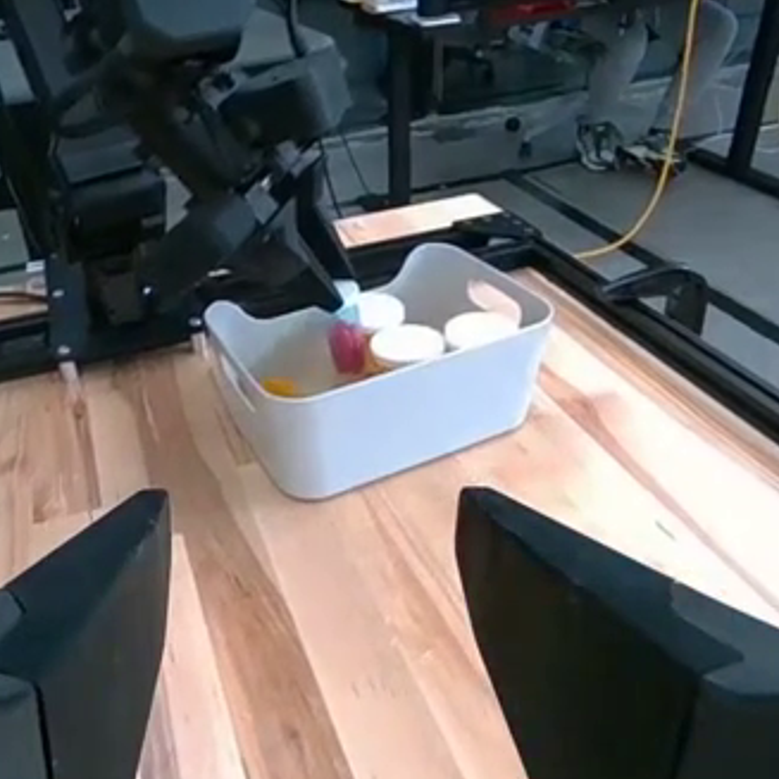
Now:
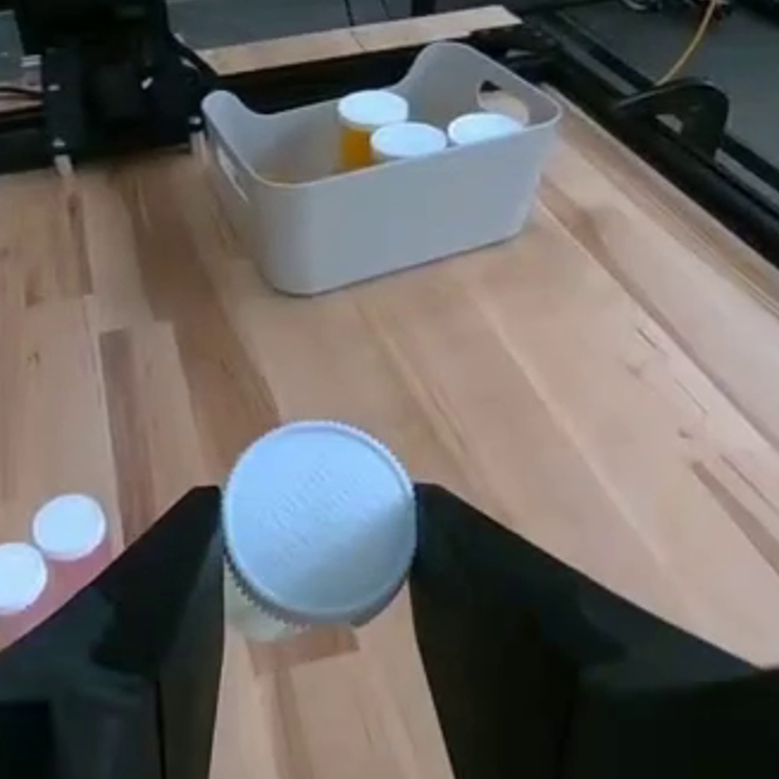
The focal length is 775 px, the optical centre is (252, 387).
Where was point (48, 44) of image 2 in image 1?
[52, 250]
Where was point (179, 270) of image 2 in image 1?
[188, 477]
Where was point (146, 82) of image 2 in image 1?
[148, 288]
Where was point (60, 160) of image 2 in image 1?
[65, 367]
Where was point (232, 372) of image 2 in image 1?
[247, 589]
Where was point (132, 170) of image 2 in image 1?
[136, 370]
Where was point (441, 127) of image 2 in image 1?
[438, 328]
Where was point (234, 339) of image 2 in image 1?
[247, 551]
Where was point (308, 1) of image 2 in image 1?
hidden
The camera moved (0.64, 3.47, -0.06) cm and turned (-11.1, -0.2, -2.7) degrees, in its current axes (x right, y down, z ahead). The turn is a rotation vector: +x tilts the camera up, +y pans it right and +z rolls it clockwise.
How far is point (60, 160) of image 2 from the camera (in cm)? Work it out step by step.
Match in image 1: (65, 367)
Lens distortion: small
Without the rotation = (65, 367) rotated by (11.1, 0.2, 2.7) degrees = (68, 205)
Parallax in y = 205 - 160 = 45 px
Pixels from centre = 205 - 387 = -182 px
Depth = (focal length · move down - pixels from centre · move ahead) / parallax = (775 · 3.47 - (-182) · (-0.06)) / 45 = (2689.25 - 10.92) / 45 = 2678.33 / 45 = 59.5 cm
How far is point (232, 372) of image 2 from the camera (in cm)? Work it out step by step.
Match in image 1: (247, 589)
Lens distortion: small
Without the rotation = (247, 589) rotated by (11.1, 0.2, 2.7) degrees = (244, 434)
Parallax in y = 434 - 372 = 62 px
Pixels from centre = 434 - 387 = 47 px
Depth = (focal length · move down - pixels from centre · move ahead) / parallax = (775 · 3.47 - 47 · (-0.06)) / 62 = (2689.25 - (-2.82)) / 62 = 2692.07 / 62 = 43.4 cm
